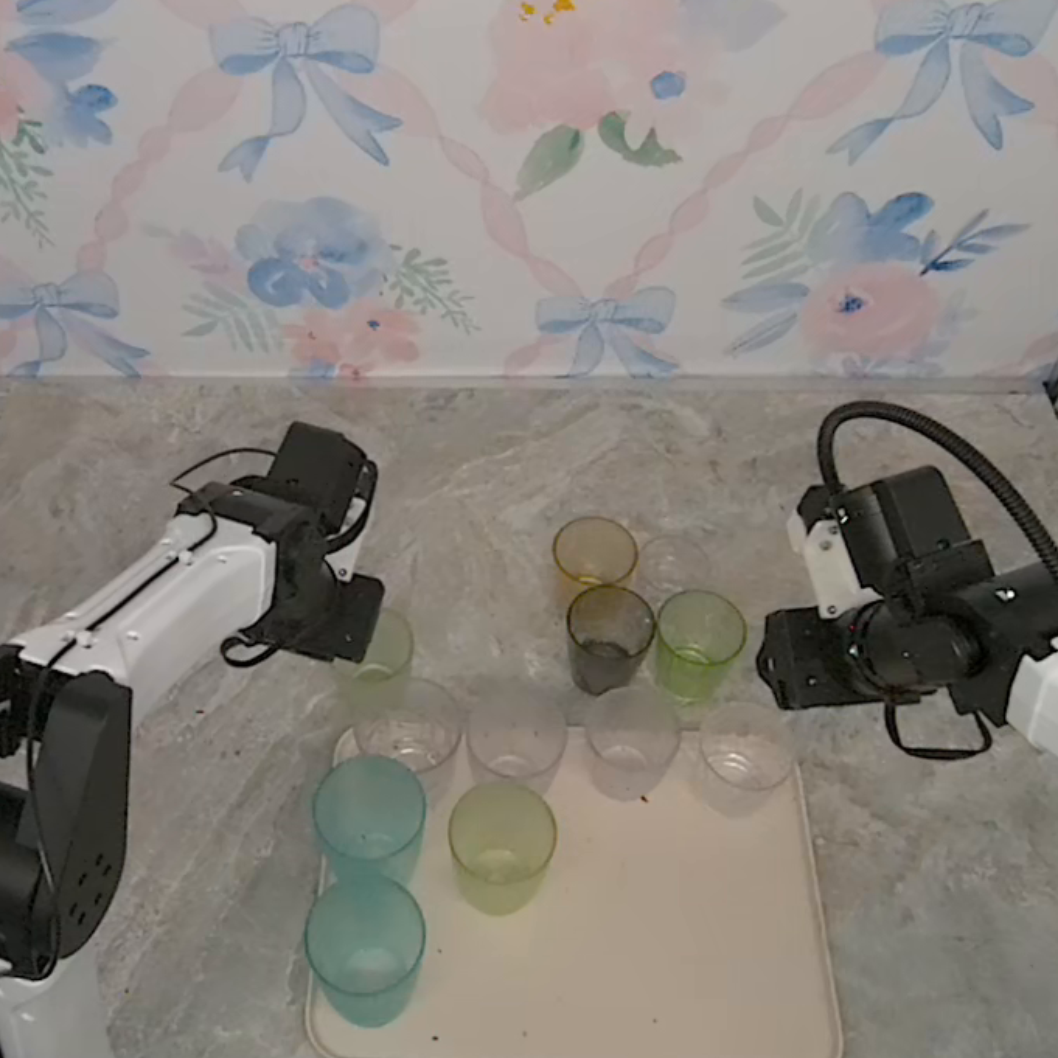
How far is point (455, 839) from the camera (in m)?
0.828
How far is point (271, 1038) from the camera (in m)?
0.828
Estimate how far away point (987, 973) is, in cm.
86.3
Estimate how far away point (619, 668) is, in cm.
101.0
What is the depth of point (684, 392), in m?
1.260
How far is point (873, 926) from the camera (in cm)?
88.0
